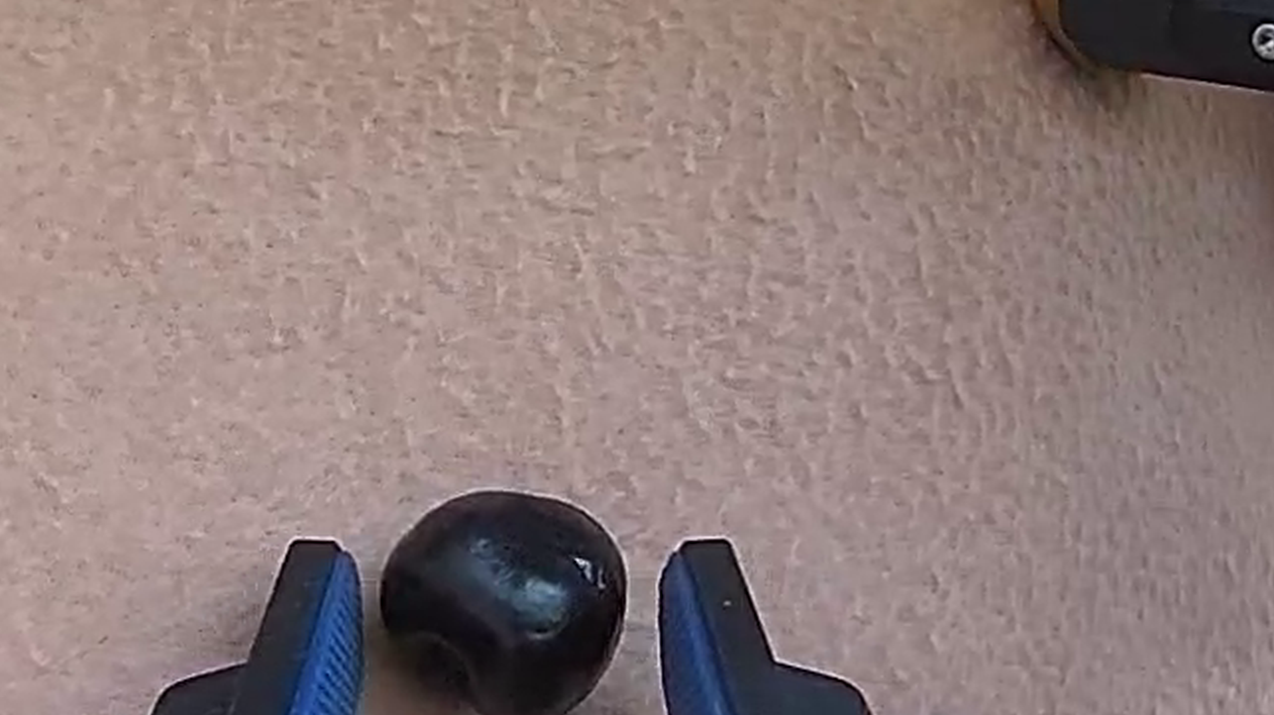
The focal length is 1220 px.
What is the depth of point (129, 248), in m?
0.128
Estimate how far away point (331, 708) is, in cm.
9.3
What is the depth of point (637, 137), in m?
0.155
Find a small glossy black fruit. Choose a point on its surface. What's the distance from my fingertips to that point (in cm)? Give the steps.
Where the fingertips would meet: at (509, 577), depth ≈ 13.1 cm
Small glossy black fruit: at (496, 587), depth ≈ 11.4 cm
Forward = object depth - fingertip depth = 11.4 - 13.1 = -1.7 cm
Right of the fingertips ≈ -0.1 cm
Down from the fingertips ≈ -0.3 cm
Straight-line distance = √(forward² + right² + down²) = √((-1.7)² + (-0.1)² + (-0.3)²) = 1.7 cm
